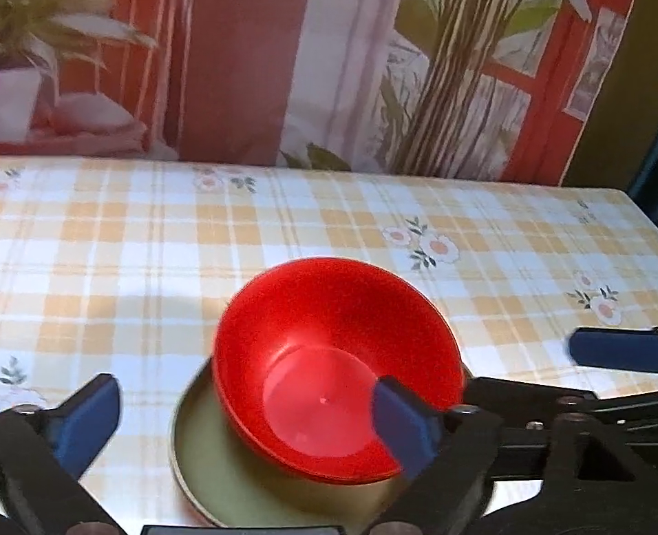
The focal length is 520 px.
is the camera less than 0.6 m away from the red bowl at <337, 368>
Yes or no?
yes

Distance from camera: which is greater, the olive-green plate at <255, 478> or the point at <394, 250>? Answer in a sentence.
When the olive-green plate at <255, 478> and the point at <394, 250> are compared by camera distance, the farther is the point at <394, 250>.

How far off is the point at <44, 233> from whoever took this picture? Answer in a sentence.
Seen from the camera, the point at <44, 233> lies at a depth of 0.358 m.

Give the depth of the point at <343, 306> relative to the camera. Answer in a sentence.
From where the picture was taken, the point at <343, 306> is about 0.284 m away.

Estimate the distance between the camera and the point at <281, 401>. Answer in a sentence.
The point at <281, 401> lies at roughly 0.265 m from the camera.

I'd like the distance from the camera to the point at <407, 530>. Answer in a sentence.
From the lens, the point at <407, 530> is about 0.064 m away.

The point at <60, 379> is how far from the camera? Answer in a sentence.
The z-distance from the camera to the point at <60, 379> is 0.274 m.

